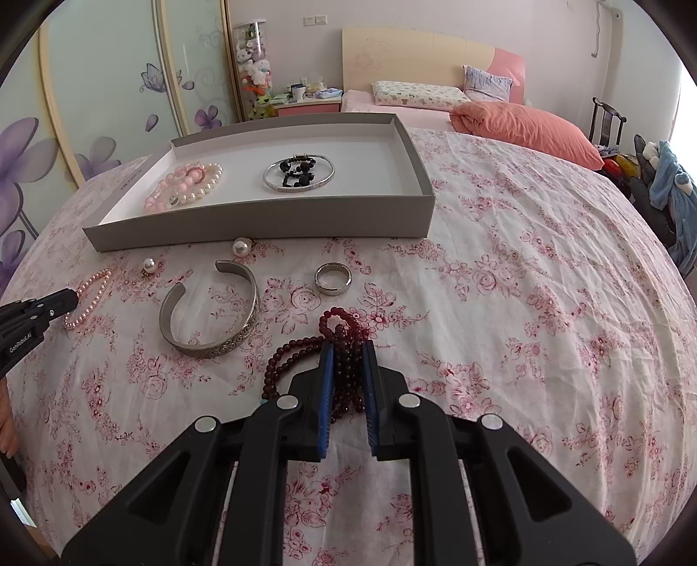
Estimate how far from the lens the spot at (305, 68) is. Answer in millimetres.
1588 mm
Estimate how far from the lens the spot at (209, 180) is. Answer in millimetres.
238 mm
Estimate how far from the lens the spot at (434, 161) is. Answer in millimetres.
268 mm
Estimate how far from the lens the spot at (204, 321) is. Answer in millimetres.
144 mm
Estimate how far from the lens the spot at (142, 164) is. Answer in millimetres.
252 mm
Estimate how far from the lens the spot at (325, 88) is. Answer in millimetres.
1627 mm
